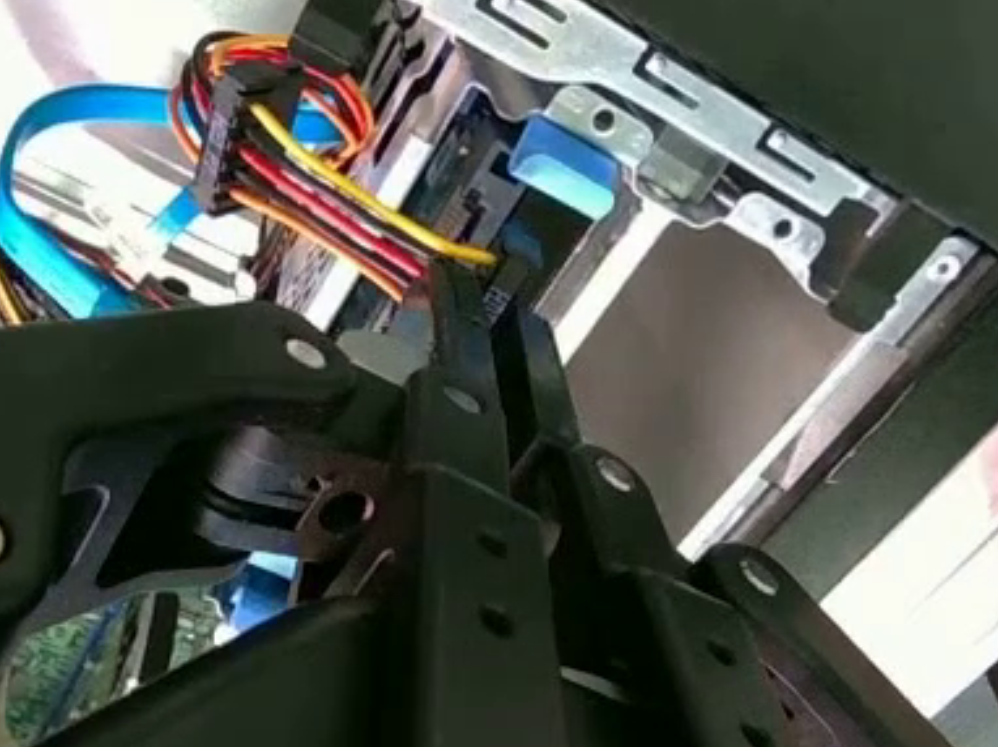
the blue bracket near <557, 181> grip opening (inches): 0.4
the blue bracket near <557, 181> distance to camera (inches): 6.2
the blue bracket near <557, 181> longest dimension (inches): 0.6
